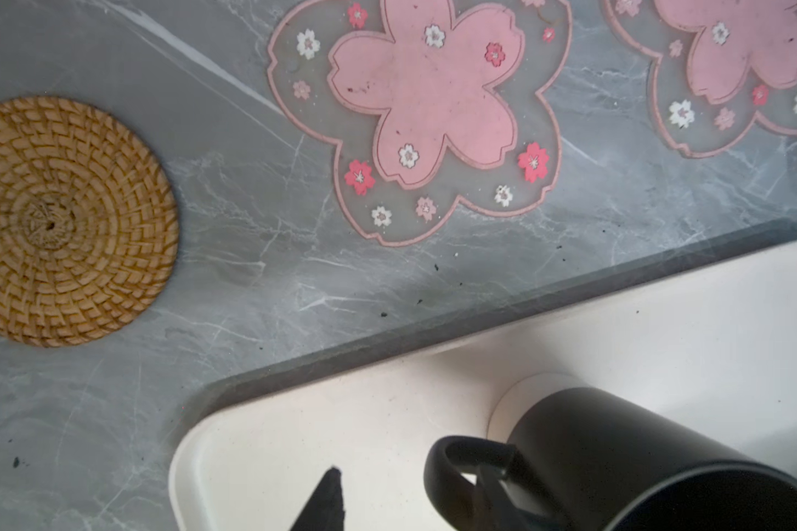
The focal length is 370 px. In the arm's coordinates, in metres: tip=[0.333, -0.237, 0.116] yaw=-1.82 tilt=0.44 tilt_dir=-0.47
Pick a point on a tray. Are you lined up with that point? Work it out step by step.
Tray: at (735, 345)
Going straight down, the gripper lands at: (385, 374)
Offset right in the picture ≈ 0.203 m
Offset up in the picture ≈ 0.009 m
Picture right, in the arm's axes = (cos(yaw), sin(yaw)) = (cos(-1.82), sin(-1.82)) = (-0.247, -0.969)
Picture up, in the arm's axes = (-sin(yaw), cos(yaw)) = (0.969, -0.247)
Move = offset right × picture right + offset up × picture up = 0.203 × (-0.247, -0.969) + 0.009 × (0.969, -0.247) = (-0.041, -0.199) m
Goal = tip + move = (0.333, -0.237) + (-0.041, -0.199) = (0.292, -0.436) m
Distance to move = √((-0.041)² + (-0.199)²) = 0.203 m
Lined up (within 0.02 m)? 0.203 ≥ 0.02, so no
